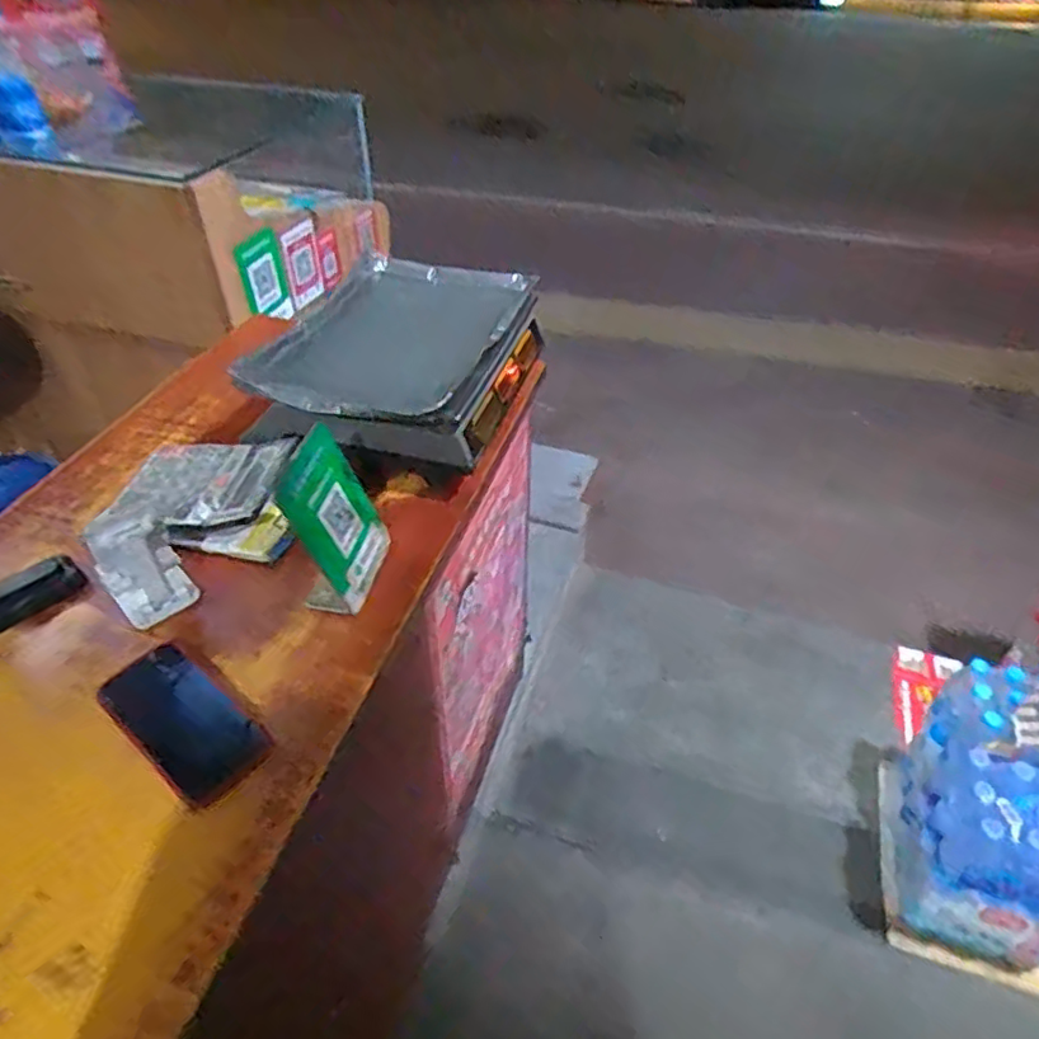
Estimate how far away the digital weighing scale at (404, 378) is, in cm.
89.3
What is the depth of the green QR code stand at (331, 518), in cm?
69.7
